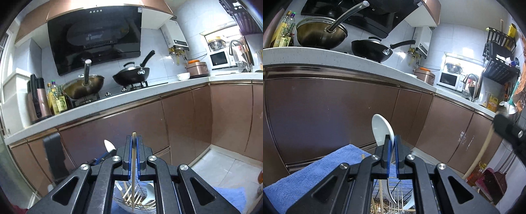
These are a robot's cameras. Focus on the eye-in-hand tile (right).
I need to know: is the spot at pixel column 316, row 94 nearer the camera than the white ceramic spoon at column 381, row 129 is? No
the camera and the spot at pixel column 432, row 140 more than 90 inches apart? No
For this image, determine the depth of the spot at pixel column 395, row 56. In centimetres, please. 113.0
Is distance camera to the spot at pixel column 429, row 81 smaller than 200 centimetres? Yes
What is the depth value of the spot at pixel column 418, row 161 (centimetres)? 7.2
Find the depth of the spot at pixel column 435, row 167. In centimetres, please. 6.4
